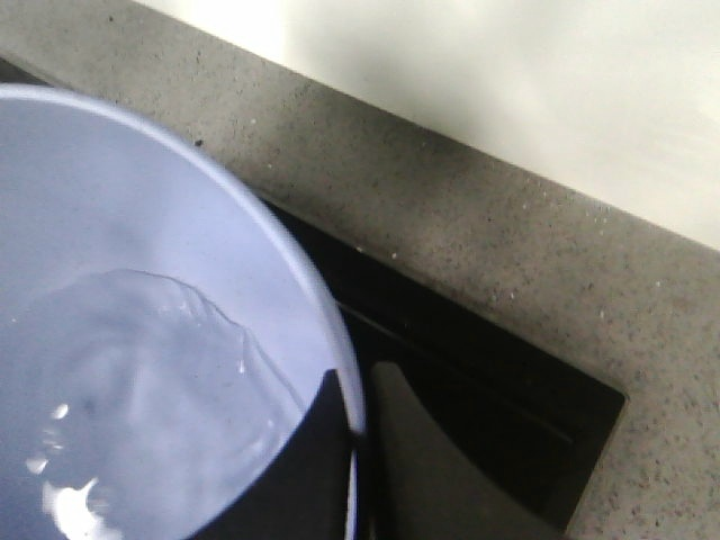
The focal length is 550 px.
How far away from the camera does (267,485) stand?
0.072 metres

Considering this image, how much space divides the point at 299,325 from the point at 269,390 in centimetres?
2.4

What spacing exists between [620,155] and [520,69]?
0.080m

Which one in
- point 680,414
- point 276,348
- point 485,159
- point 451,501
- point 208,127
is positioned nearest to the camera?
point 451,501

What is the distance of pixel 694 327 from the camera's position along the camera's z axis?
0.323 metres

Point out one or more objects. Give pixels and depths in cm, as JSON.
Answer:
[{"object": "light-blue bowl", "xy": [170, 225], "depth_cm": 14.7}]

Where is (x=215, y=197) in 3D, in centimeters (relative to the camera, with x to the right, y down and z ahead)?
(-3.6, -1.5, 13.4)

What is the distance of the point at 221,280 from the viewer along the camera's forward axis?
152mm

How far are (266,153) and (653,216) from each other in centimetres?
27.3

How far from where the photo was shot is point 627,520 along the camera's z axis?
0.951 feet

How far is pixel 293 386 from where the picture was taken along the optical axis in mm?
146

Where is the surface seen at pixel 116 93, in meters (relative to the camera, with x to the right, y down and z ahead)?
(-0.208, -0.138, 0.467)

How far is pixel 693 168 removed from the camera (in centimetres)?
30.3

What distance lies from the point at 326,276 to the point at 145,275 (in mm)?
209

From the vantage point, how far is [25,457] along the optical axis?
0.154 meters

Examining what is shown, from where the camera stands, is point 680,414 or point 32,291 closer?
point 32,291

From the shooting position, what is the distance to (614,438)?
1.005 feet

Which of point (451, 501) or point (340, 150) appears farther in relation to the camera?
point (340, 150)
